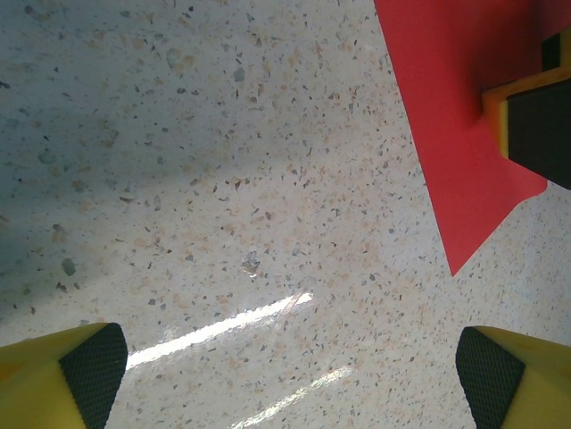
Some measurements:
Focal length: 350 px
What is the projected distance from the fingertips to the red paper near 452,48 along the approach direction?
13.9 cm
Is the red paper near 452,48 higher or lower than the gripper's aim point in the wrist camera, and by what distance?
6.8 cm up
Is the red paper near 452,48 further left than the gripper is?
No
